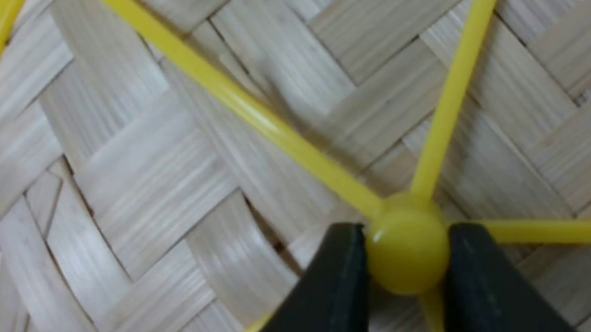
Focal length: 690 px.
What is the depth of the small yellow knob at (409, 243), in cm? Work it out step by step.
True size ≈ 1.3 cm
Edge pixels: (366, 243), (448, 243)
Size in the image = 448 − 366 = 82 px
Distance from the camera = focal length × true size / size in the image = 690 × 1.3 / 82 = 10.9 cm
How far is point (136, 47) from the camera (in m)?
0.146
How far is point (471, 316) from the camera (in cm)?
9.1
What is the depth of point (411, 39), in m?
0.139
